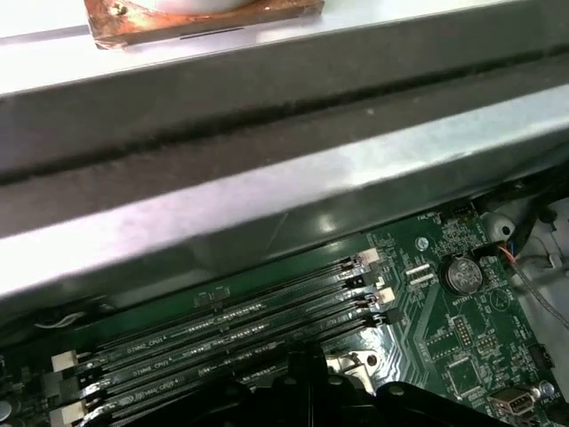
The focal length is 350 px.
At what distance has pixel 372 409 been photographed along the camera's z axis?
99 mm

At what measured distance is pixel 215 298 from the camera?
6.88 inches

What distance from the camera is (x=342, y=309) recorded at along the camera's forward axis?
0.181m

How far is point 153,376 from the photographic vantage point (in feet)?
0.529

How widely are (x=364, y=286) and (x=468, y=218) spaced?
8.3 cm

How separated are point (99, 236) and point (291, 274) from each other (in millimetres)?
155

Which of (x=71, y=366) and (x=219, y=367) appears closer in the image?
(x=71, y=366)

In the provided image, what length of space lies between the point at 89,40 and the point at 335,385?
247 millimetres

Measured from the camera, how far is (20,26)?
22.0cm

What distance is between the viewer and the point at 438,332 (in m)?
0.188

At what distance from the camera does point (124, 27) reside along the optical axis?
22.0cm

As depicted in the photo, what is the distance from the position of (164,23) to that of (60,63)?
0.230 ft

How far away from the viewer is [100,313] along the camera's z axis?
16.5cm

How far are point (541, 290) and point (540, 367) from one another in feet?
0.171

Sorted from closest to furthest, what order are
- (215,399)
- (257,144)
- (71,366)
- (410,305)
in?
(257,144) < (215,399) < (71,366) < (410,305)

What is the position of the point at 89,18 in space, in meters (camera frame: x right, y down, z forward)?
(-0.123, -0.125, 0.218)

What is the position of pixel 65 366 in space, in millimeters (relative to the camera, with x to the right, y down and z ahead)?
(-90, 61, 142)

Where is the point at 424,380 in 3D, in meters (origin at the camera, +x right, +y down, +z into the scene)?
(0.072, 0.084, 0.180)

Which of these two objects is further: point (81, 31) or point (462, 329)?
point (81, 31)

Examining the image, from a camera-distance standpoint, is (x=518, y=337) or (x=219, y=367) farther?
(x=518, y=337)

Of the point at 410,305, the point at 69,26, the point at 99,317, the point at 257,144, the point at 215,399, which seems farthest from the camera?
the point at 69,26

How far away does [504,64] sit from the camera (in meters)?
0.045

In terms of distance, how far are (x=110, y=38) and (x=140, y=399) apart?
208 millimetres
